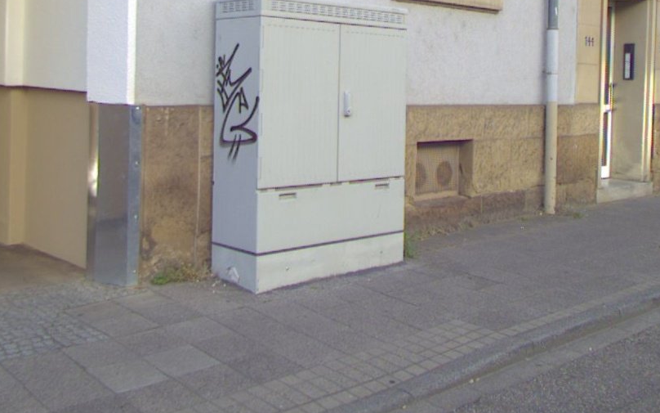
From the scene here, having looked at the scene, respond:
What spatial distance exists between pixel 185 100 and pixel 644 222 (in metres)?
4.85

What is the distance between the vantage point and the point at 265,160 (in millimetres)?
5144

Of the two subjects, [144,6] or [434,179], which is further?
[434,179]

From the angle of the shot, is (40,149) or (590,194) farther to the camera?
(590,194)

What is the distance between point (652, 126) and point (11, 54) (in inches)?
296

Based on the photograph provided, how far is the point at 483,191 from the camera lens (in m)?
7.67

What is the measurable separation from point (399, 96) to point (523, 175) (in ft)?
6.44

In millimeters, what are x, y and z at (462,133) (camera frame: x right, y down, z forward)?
(1214, -639, 7367)

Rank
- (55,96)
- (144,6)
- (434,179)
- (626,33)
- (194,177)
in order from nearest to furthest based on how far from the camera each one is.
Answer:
(144,6) < (194,177) < (55,96) < (434,179) < (626,33)

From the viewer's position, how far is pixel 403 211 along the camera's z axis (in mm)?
6897

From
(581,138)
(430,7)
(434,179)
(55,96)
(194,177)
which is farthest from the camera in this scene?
(581,138)

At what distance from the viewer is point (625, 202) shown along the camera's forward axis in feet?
30.1

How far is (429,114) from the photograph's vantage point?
7021 mm

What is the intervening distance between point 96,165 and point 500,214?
163 inches

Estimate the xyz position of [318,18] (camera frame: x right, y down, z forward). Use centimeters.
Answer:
(-8, -120, 529)

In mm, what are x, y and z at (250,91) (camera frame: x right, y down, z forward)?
(-509, -710, 5143)

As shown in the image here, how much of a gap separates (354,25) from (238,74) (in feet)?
2.99

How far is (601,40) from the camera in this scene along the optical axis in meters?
8.94

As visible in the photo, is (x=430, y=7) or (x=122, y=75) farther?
(x=430, y=7)

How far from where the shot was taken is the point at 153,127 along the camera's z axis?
5150mm

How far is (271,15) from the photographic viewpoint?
16.5ft

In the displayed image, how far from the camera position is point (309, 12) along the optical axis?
5.24m

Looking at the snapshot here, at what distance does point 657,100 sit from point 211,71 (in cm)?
669
